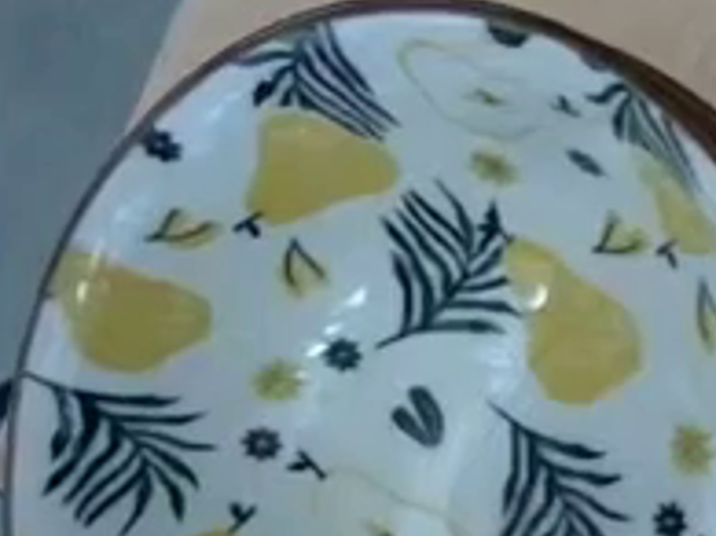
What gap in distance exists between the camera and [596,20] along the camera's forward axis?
0.658 feet

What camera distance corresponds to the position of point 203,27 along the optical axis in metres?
0.252

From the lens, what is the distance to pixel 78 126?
1.499 m

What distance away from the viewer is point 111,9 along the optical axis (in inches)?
57.77
